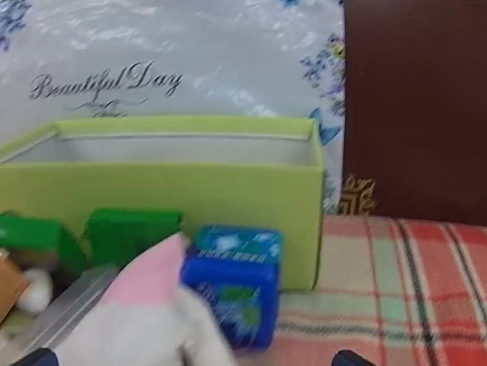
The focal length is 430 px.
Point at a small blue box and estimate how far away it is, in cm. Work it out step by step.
Pixel: (231, 266)
Edge pixels: (187, 285), (279, 289)
Apparent size = sqrt((279 - 187)^2 + (289 - 285)^2) = 92 px
Physical size ≈ 4.9 cm
Depth = focal length * physical size / apparent size = 430 * 4.9 / 92 = 22.9 cm
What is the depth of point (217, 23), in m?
0.353
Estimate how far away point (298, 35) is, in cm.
34.3
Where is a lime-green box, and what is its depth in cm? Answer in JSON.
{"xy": [215, 170], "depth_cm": 25.3}
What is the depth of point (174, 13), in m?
0.357
